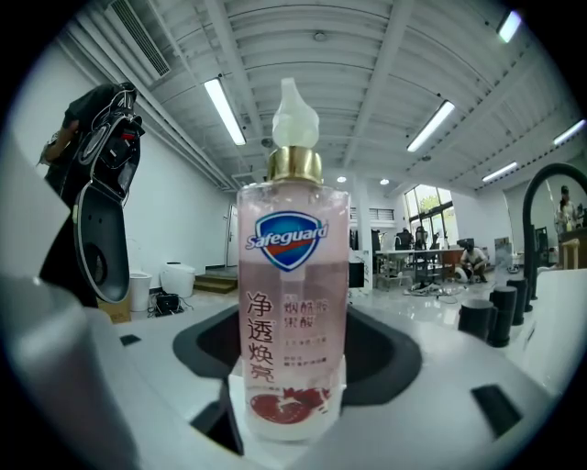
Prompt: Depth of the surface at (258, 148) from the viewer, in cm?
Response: 254.0 centimeters

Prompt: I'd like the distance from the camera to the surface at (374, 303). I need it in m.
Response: 1.747 meters

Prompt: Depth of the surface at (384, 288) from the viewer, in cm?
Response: 241.1 centimeters

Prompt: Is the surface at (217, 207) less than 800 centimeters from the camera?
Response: yes

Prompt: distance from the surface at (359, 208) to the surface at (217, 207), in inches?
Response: 141.4 inches

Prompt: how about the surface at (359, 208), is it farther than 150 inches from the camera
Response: no

